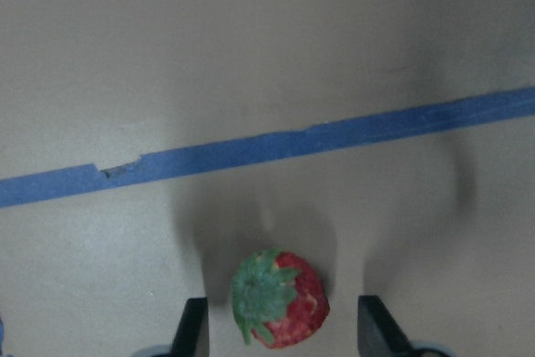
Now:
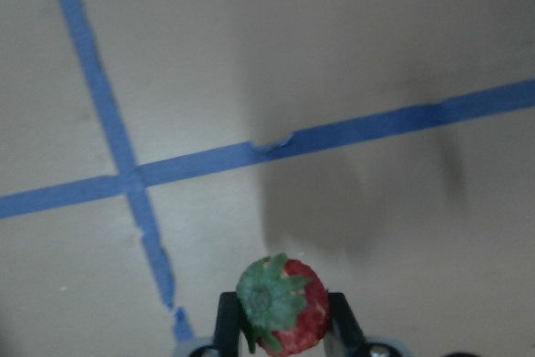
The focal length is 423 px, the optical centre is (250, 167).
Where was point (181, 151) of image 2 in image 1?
[8, 171]
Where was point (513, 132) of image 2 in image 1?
[378, 167]
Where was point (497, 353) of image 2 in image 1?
out of view
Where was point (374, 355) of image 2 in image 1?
on the gripper
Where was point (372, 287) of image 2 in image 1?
[233, 331]
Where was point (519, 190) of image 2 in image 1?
[384, 228]
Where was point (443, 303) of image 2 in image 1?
[309, 348]
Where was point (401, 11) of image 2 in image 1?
[261, 28]
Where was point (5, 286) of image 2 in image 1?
out of view
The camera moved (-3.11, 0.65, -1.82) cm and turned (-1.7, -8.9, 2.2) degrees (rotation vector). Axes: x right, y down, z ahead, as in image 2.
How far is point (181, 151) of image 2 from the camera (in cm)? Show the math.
Match in image 1: (8, 171)
Lens distortion: small
Without the rotation = (8, 171) rotated by (1.7, 8.9, -2.2) degrees = (89, 166)
Shift in x = 89 − 181 = -92 px
Pixels from centre = 89 − 250 = -161 px
Depth = (focal length × move right − pixels from centre × move ahead) / shift = (423 × (-3.11) − (-161) × (-1.82)) / (-92) = (-1315.53 − 293.02) / (-92) = -1608.55 / (-92) = 17.5 cm
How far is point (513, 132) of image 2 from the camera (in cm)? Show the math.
Match in image 1: (378, 167)
Lens distortion: small
Without the rotation = (378, 167) rotated by (1.7, 8.9, -2.2) degrees = (454, 147)
Shift in x = 454 − 513 = -59 px
Pixels from centre = 454 − 250 = 204 px
Depth = (focal length × move right − pixels from centre × move ahead) / shift = (423 × (-3.11) − 204 × (-1.82)) / (-59) = (-1315.53 − (-371.28)) / (-59) = -944.25 / (-59) = 16.0 cm
